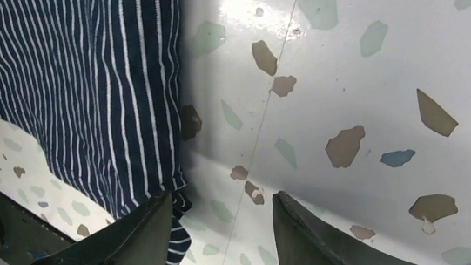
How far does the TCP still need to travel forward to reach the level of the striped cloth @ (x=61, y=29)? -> 0.076 metres.
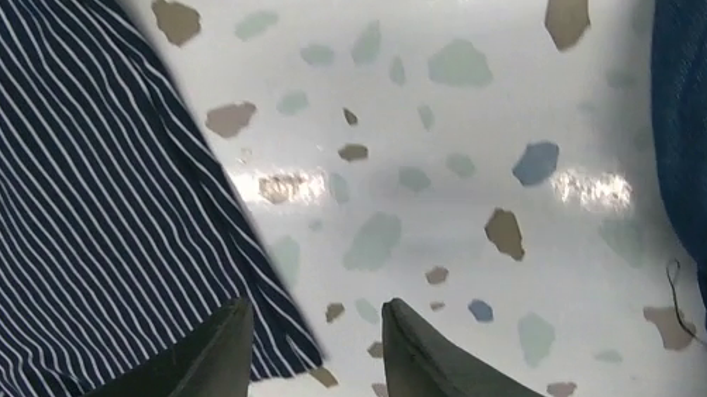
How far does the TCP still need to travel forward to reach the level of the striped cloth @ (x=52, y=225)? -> 0.078 metres.
